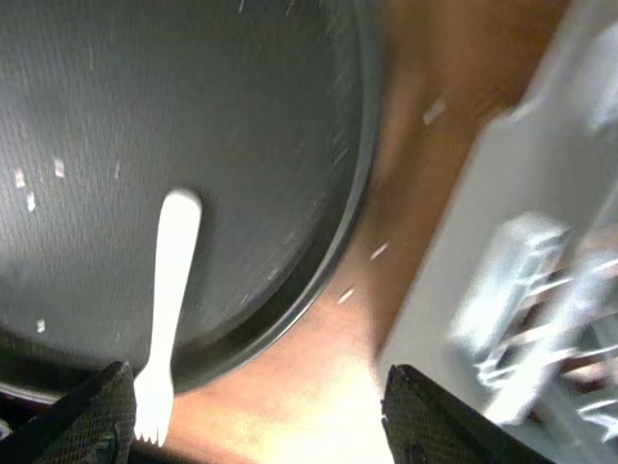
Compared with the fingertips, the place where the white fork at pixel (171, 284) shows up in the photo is higher.
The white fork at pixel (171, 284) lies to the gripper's left.
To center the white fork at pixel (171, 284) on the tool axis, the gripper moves 0.050 m to the left and 0.054 m down.
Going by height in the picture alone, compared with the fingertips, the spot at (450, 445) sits lower.
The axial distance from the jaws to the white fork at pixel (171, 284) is 0.131 m.
